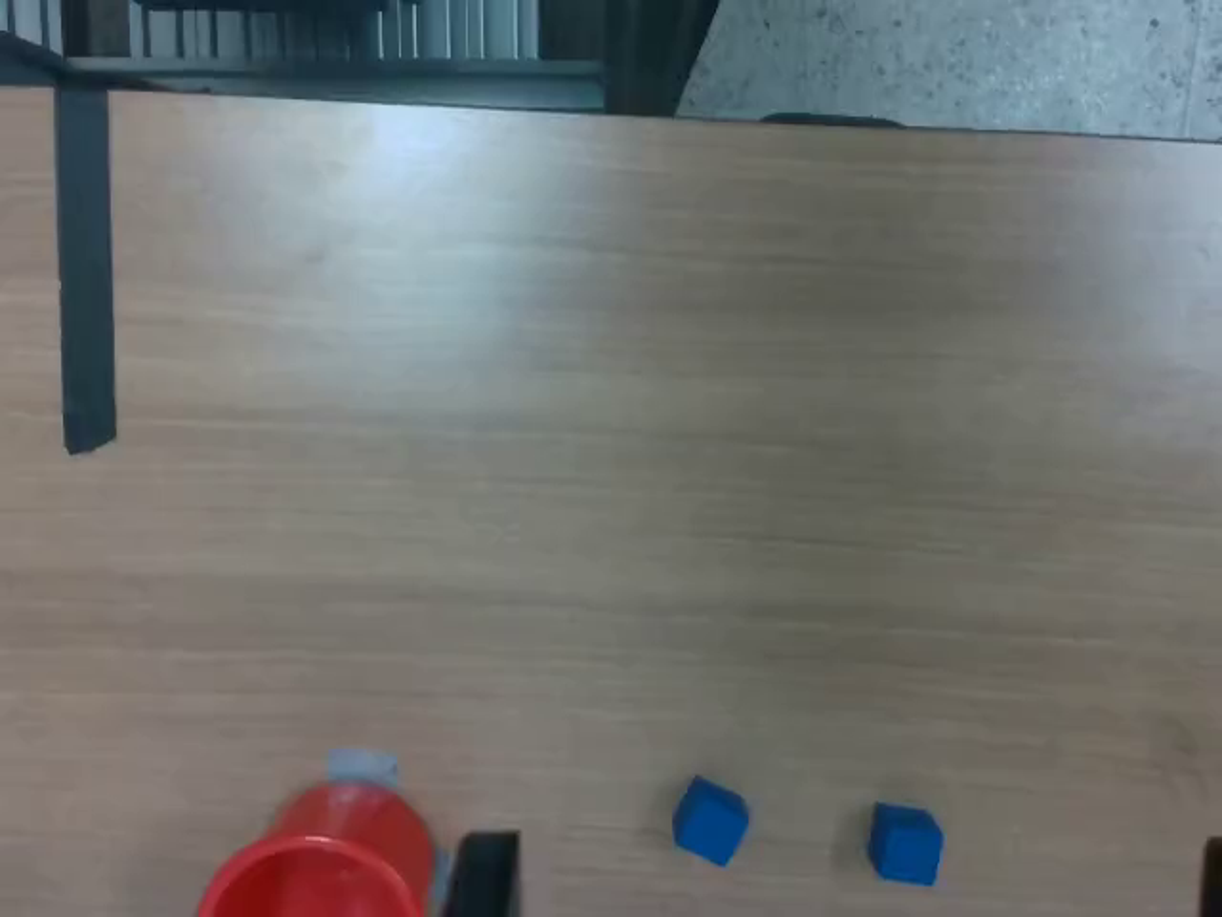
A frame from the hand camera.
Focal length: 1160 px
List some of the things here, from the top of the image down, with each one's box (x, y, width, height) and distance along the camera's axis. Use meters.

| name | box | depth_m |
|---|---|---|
| blue cube | [672, 776, 76, 91] | 0.522 |
| red cup | [199, 781, 236, 136] | 0.476 |
| blue cube | [869, 802, 74, 84] | 0.524 |

